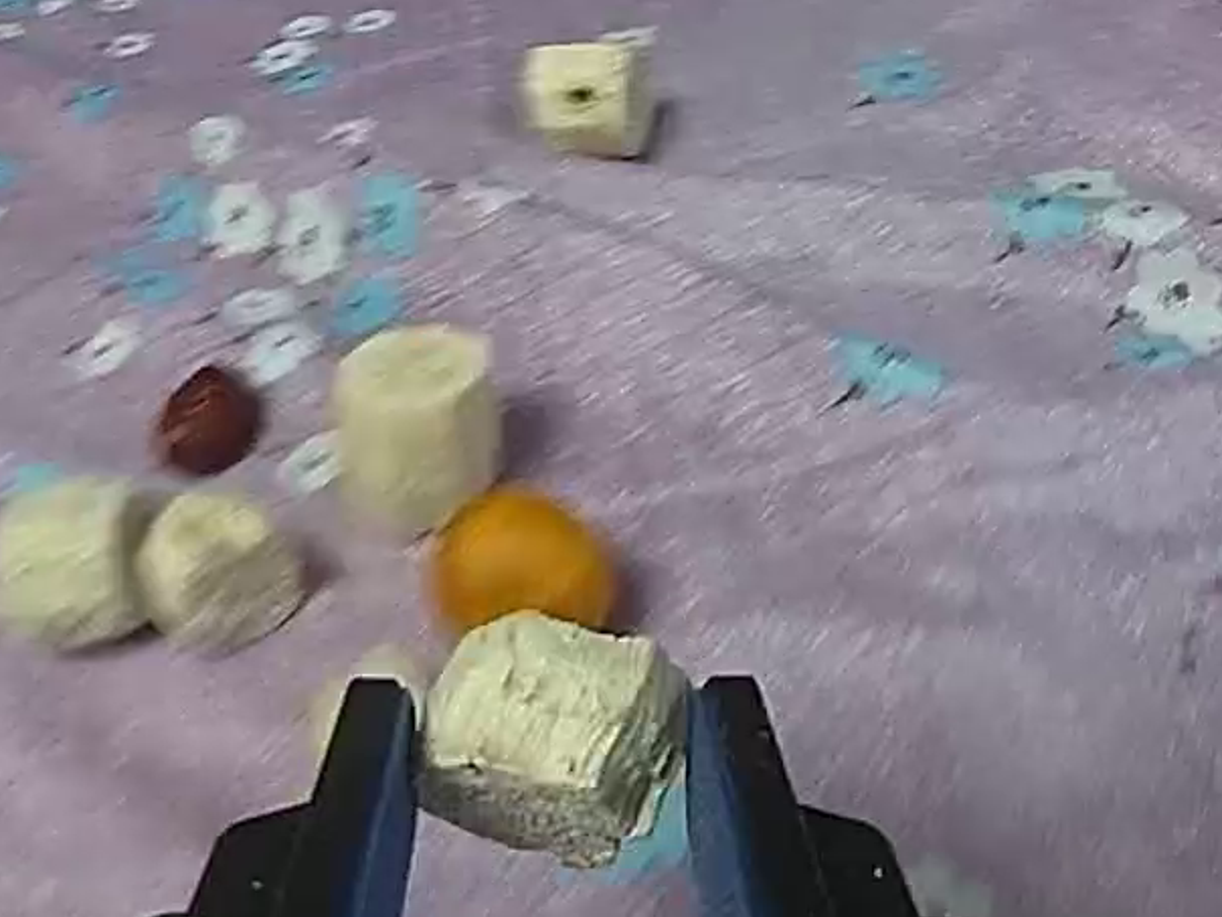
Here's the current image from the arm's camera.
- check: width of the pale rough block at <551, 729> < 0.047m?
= Yep.
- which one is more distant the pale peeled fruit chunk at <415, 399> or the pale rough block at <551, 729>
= pale peeled fruit chunk
